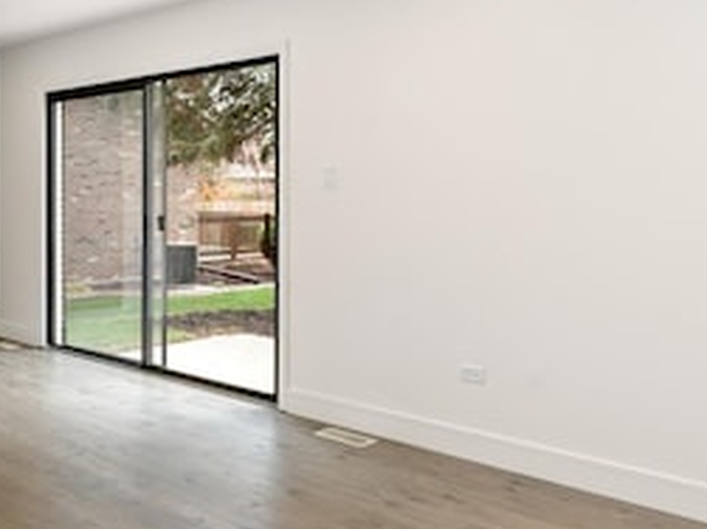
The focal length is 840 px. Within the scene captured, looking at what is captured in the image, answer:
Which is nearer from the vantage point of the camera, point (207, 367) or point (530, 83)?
point (530, 83)

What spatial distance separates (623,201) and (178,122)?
3.02m

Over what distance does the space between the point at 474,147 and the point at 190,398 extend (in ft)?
7.72

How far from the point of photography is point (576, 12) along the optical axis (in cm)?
393

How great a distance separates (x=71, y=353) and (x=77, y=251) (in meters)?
0.80

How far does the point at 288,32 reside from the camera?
4.87 m

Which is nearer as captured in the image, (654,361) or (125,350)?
(654,361)

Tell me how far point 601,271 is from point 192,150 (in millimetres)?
2836

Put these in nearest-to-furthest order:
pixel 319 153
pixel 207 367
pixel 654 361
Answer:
pixel 654 361 → pixel 319 153 → pixel 207 367

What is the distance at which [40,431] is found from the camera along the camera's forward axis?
14.4 ft

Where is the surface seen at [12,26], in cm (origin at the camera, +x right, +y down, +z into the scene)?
(-257, -180, 586)

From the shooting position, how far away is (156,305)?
5967mm

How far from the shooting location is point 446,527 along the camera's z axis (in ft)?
11.6

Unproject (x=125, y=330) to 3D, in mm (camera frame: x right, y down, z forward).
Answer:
(-1725, 501, 6240)

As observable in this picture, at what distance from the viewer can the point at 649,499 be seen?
12.8 ft

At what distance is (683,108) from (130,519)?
9.01ft

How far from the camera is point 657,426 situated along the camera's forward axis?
3888 millimetres

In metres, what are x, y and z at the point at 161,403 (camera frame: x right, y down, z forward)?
(-1.17, 0.84, 5.11)

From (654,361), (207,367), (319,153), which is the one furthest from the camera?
(207,367)

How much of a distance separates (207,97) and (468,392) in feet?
8.44

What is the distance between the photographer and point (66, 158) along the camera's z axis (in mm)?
6536

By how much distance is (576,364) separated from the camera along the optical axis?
13.4ft

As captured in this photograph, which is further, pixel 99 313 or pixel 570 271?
pixel 99 313
